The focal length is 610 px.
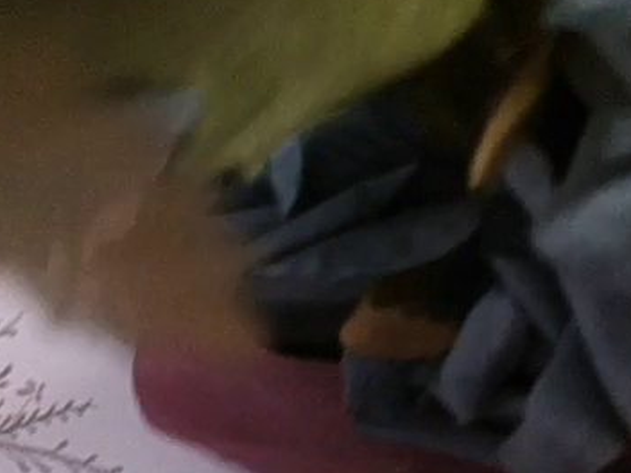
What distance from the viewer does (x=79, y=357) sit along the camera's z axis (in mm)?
118

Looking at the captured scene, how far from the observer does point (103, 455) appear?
0.366ft

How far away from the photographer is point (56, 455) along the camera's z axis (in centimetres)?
11.1

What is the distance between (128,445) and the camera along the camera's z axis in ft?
0.370
